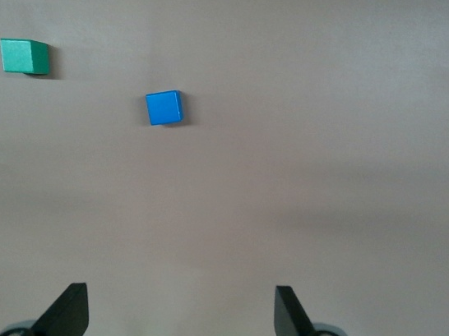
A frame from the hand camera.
[request] Check whether the blue block at x=164, y=105 lies right of the TCP. (Y/N)
[reply] N.
[request] how far till the fingertips are even with the blue block at x=164, y=105
Measure in mm. Roughly is fine. Just the number.
[reply] 363
